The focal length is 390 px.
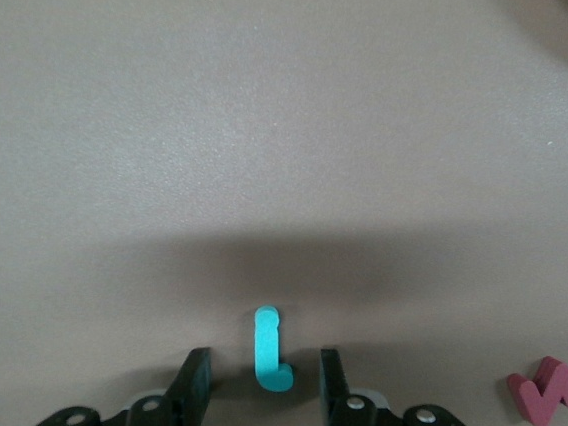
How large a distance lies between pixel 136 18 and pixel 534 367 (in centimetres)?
22.3

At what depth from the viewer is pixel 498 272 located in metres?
0.166

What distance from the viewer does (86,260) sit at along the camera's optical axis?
0.152 meters

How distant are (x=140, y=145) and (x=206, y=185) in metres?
0.030

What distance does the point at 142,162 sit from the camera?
0.153 metres

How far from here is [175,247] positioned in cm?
15.5

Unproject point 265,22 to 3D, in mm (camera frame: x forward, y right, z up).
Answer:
(156, -7, 76)

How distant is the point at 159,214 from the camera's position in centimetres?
15.4

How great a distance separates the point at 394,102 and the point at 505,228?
2.88 inches

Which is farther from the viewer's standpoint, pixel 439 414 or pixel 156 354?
pixel 156 354

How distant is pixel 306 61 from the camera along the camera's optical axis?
15.7cm

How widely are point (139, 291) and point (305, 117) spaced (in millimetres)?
96

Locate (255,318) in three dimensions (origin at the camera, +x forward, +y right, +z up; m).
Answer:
(0.151, -0.011, -0.041)

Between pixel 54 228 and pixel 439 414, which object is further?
pixel 54 228

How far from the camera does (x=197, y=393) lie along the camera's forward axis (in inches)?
5.50

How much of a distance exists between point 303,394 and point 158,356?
6.2 cm

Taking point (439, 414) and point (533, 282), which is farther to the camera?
point (533, 282)

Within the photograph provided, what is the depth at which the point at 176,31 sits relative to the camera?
0.502 ft

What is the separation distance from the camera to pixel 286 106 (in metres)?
0.157

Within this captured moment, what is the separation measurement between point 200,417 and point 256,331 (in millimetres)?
39

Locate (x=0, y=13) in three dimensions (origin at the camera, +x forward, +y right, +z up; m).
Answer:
(0.147, -0.106, 0.075)
